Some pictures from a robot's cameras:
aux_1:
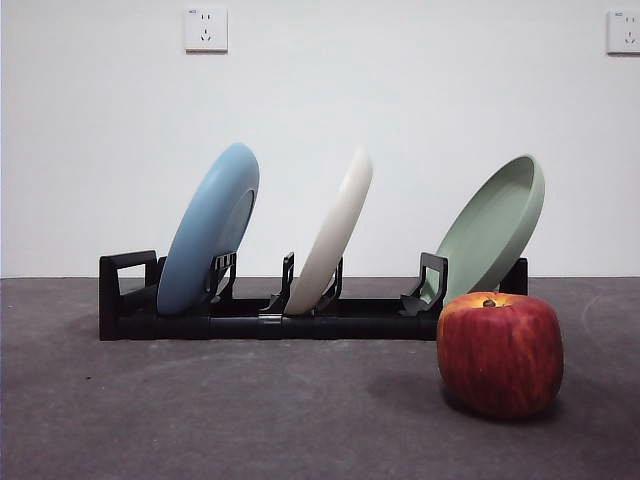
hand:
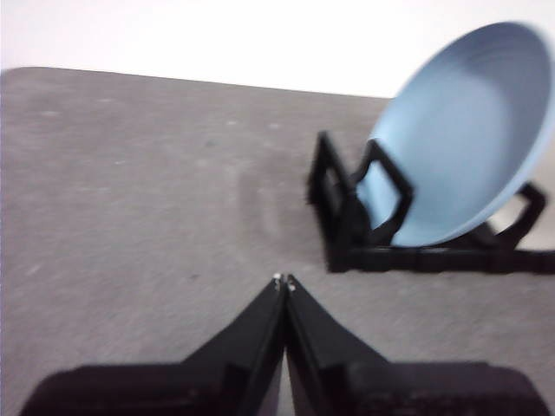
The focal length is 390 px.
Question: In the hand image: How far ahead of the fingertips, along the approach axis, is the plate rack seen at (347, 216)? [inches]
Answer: 6.9 inches.

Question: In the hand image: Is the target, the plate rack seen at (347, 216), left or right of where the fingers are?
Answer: Right.

